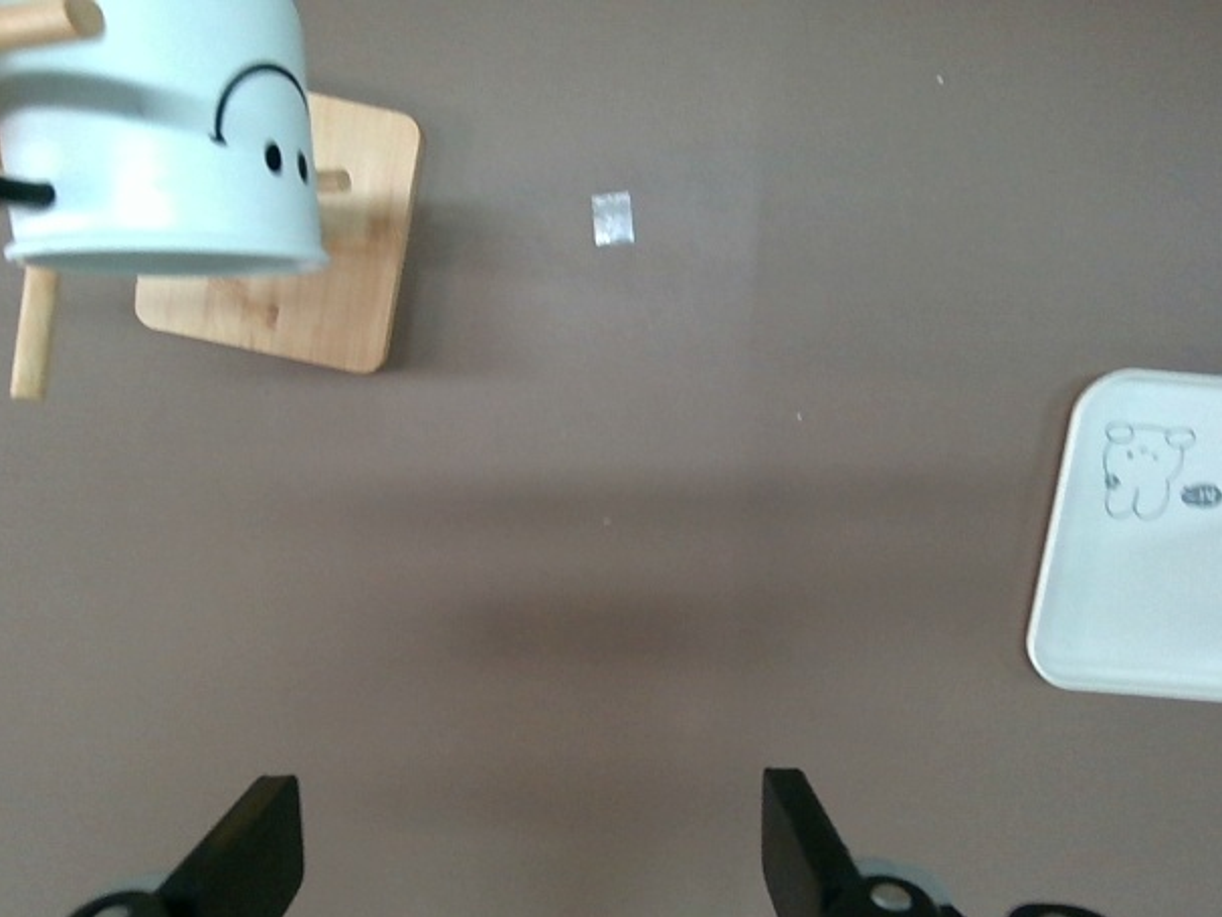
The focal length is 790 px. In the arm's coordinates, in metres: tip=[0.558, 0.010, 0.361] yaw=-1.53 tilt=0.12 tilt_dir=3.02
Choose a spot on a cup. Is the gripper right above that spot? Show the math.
Cup: at (156, 136)
Where the gripper would land: (581, 471)
Offset right in the image ≈ -0.108 m
Offset up in the image ≈ 0.150 m
Image right, in the arm's axes = (cos(yaw), sin(yaw)) = (cos(-1.53), sin(-1.53)) = (0.041, -0.999)
Image up, in the arm's axes = (-sin(yaw), cos(yaw)) = (0.999, 0.041)
Move = offset right * image right + offset up * image up = -0.108 * (0.041, -0.999) + 0.150 * (0.999, 0.041) = (0.145, 0.114) m
Goal = tip + move = (0.558, 0.010) + (0.145, 0.114) = (0.703, 0.124) m
Distance to move = sqrt(0.145^2 + 0.114^2) = 0.184 m
Lined up (within 0.02 m)? 0.184 >= 0.02, so no
